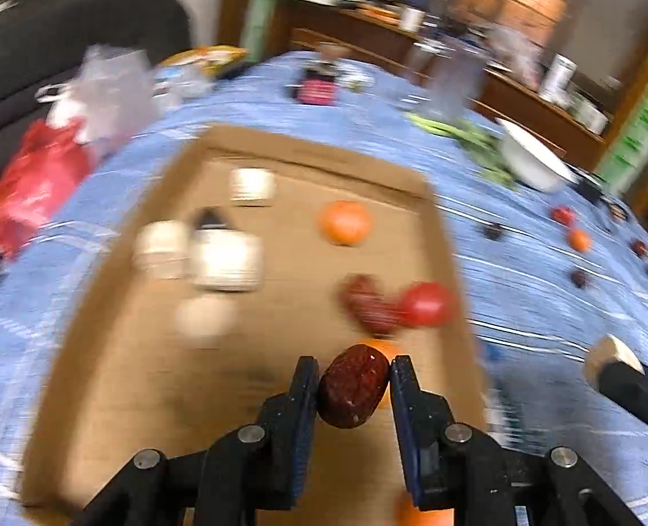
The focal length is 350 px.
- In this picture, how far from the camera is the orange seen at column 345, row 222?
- 0.243 meters.
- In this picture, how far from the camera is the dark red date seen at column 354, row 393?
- 0.110 meters.
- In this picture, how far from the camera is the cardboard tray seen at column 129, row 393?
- 0.147 meters.
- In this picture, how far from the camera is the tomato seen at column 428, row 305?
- 0.208 meters.
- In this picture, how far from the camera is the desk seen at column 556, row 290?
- 0.299 meters.
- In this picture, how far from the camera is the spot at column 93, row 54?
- 0.549 meters.
